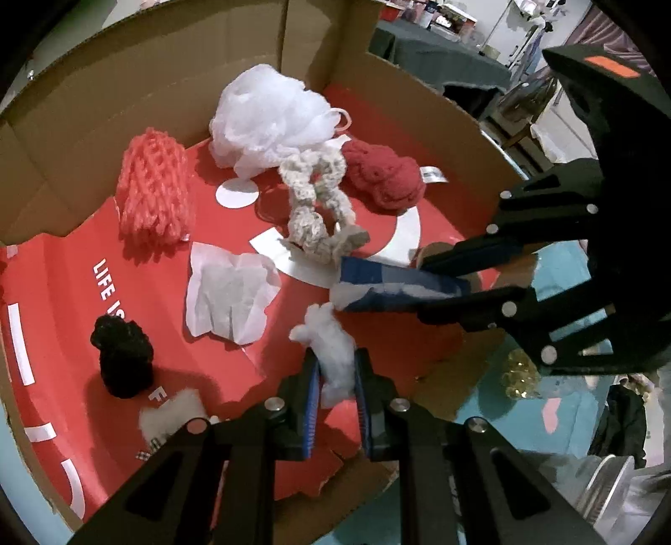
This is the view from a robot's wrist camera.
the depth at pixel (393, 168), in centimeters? Roughly 16.2 cm from the viewpoint.
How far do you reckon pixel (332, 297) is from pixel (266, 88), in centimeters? ~13.9 cm
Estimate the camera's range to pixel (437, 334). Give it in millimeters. Pixel (437, 334) sits about 154 mm away.
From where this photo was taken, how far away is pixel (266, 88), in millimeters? About 122 mm.
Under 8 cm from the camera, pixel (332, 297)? Nope.
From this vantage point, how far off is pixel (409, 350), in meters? Close to 0.147 m.
